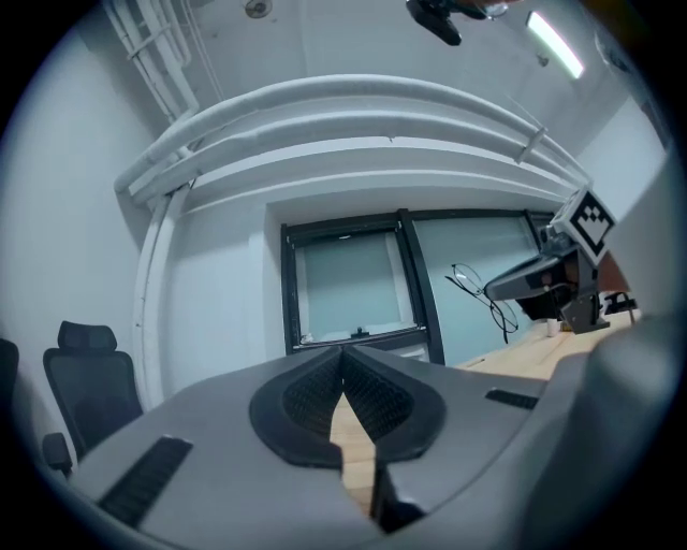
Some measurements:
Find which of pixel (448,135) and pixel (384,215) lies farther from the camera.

pixel (384,215)

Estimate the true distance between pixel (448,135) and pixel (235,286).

155.3 centimeters

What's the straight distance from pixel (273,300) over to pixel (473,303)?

143.9 centimeters

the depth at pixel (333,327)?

105.1 centimeters

